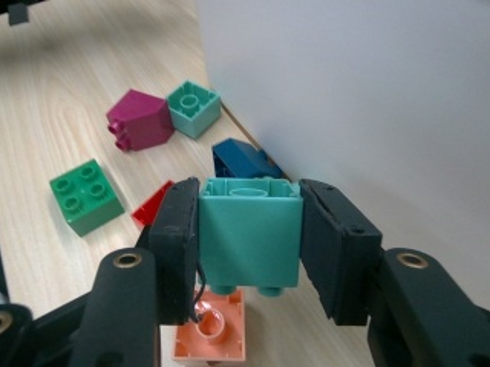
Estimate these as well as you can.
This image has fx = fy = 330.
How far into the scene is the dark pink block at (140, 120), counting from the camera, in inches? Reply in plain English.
Along the camera's viewing axis, the dark pink block at (140, 120) is 8.7 in out.
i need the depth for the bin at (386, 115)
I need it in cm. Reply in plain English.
From the viewpoint of this photo, the bin at (386, 115) is 11.0 cm away.
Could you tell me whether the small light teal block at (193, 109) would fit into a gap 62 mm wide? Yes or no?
Yes.
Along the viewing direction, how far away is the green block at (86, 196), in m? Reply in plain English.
Along the camera's viewing axis, the green block at (86, 196) is 0.200 m out.
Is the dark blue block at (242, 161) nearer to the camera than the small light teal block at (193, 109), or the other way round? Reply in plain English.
Of the small light teal block at (193, 109) and the dark blue block at (242, 161), the shallower in depth is the dark blue block.
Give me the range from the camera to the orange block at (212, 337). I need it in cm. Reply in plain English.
From the viewpoint of this photo, the orange block at (212, 337) is 14.4 cm away.
